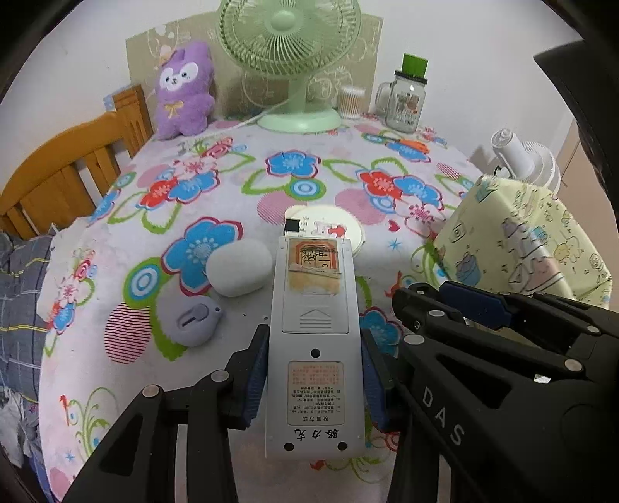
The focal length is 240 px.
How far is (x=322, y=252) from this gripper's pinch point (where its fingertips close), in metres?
0.045

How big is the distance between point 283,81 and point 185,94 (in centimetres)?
22.6

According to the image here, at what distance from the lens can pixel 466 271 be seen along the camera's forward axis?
177mm

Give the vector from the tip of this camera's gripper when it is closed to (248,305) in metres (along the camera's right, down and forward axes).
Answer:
(-0.049, -0.008, 0.047)

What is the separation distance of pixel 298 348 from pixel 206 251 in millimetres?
147

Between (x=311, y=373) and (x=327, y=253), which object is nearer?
(x=311, y=373)

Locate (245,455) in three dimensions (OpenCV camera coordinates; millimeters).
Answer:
(-42, 117, 113)

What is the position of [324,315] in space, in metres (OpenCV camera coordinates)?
(0.006, 0.022, 0.113)

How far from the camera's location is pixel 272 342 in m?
0.104

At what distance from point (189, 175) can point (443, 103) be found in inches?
27.19

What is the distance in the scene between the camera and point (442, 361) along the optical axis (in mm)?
61

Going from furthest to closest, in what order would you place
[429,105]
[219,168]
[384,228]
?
[429,105] → [219,168] → [384,228]

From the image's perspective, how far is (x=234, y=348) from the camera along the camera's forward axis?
0.156 metres

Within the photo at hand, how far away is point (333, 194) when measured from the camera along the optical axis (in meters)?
0.265

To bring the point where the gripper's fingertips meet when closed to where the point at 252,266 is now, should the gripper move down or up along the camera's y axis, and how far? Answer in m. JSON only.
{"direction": "up", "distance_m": 0.038}

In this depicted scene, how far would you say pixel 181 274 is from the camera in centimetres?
19.0

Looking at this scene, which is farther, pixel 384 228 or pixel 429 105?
pixel 429 105

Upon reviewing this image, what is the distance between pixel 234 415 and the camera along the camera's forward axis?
6.2 cm

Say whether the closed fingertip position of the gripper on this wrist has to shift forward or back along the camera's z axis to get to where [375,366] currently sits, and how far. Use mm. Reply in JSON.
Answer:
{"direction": "back", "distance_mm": 50}

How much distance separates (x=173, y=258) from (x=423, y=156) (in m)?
0.420

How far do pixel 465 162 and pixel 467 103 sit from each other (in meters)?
0.337

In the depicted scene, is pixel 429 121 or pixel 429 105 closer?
pixel 429 105

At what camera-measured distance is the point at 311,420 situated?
0.088m

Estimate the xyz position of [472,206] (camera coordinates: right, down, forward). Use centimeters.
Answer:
(13.0, -5.2, 15.7)

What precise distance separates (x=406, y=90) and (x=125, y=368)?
1.988 ft

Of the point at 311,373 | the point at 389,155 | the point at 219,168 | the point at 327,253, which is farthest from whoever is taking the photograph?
the point at 389,155

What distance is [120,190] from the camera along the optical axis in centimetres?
27.1
